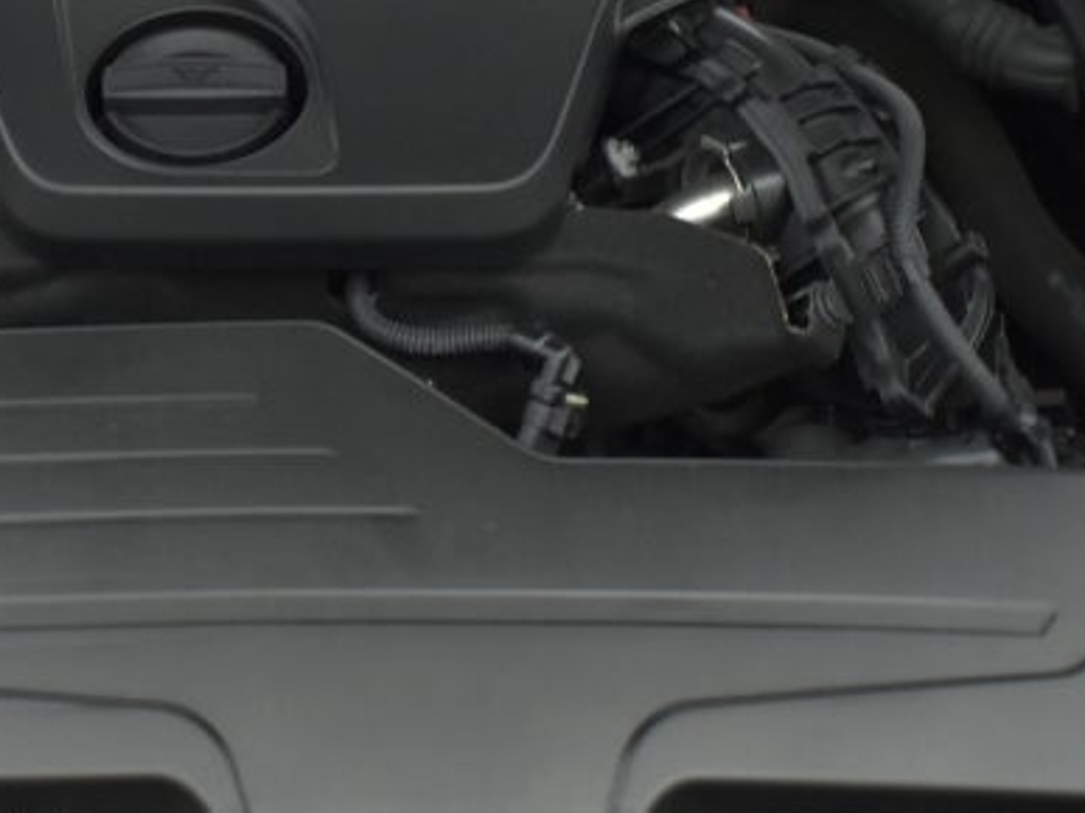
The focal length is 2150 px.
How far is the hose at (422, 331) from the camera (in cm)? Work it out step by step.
Opposite edges: (342, 296), (520, 349)
Actual size: about 7.4 cm
Apparent size = sqrt((520 - 342)^2 + (349 - 296)^2) = 186 px
Depth = focal length * actual size / apparent size = 2150 * 7.4 / 186 = 85.5 cm
